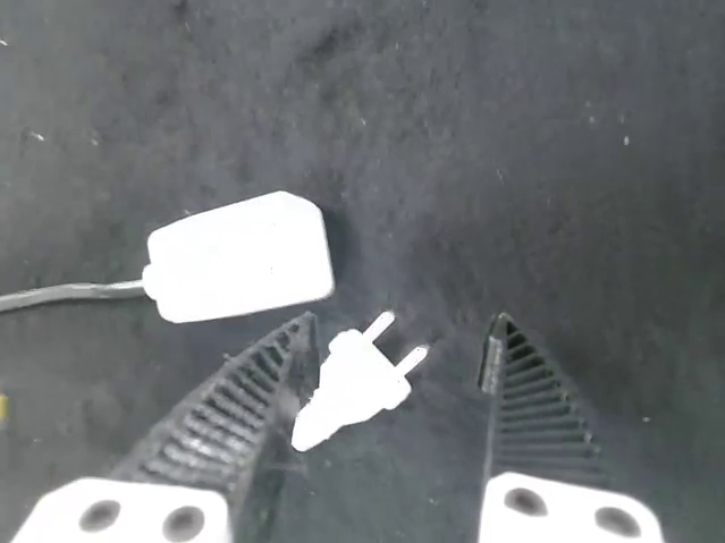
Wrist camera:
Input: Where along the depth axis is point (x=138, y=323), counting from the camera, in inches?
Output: roughly 7.0 in
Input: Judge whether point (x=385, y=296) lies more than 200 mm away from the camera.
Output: no
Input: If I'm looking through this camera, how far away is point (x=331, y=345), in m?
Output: roughly 0.153 m
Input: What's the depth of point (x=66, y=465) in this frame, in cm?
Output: roughly 19.1 cm
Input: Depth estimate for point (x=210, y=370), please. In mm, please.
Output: roughly 170 mm
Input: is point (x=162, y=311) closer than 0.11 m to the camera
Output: no
